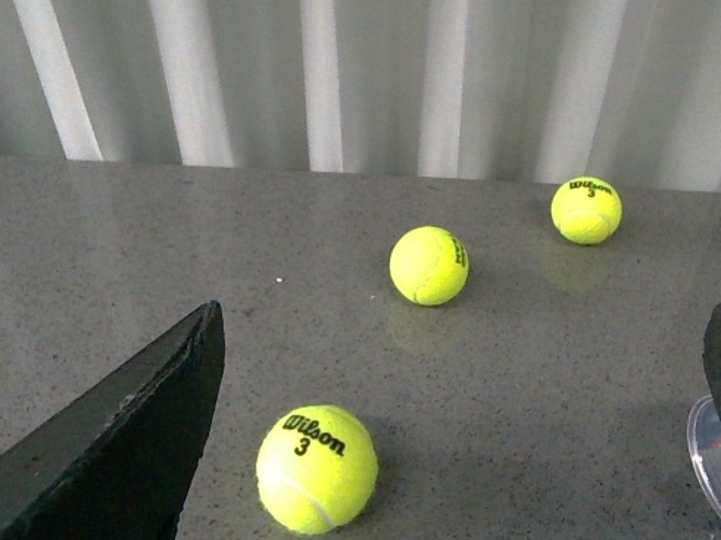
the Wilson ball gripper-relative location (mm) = 57 left; 208 down; 122 forward
